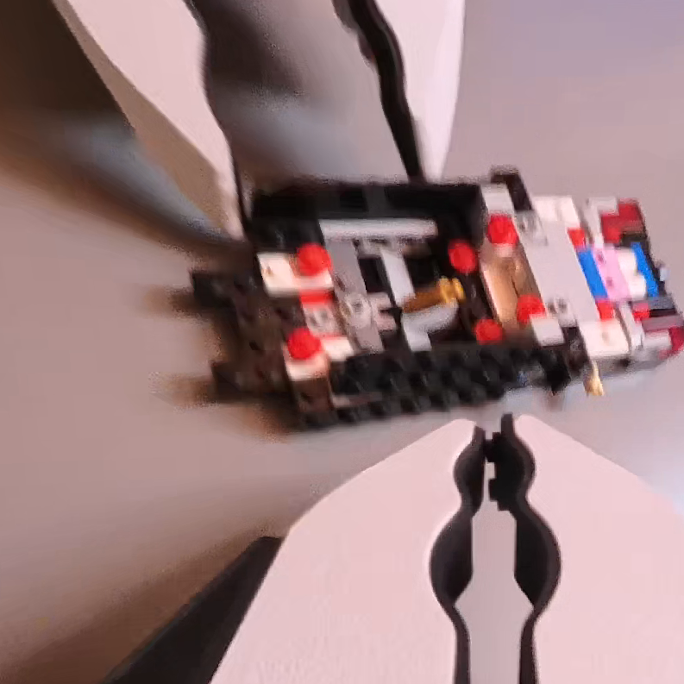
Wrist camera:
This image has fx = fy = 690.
What is the depth value of point column 101, row 590 (meters)? -> 0.152 m
I'm wondering how far point column 569, row 15 is from point column 101, row 590. I need it in meters. -> 0.251 m
From the camera's point of view, how much farther is point column 492, row 367 than point column 539, row 450 (meters)? -> 0.065 m
Is point column 569, row 15 nearer to the camera than point column 298, row 259, or the other way round? -> point column 298, row 259
Compute the norm of the vector from point column 298, row 259 to point column 539, row 450. I need it in meters. -> 0.092 m
If I'm looking through this camera, how far away is point column 645, row 472 (meters)? -> 0.183 m
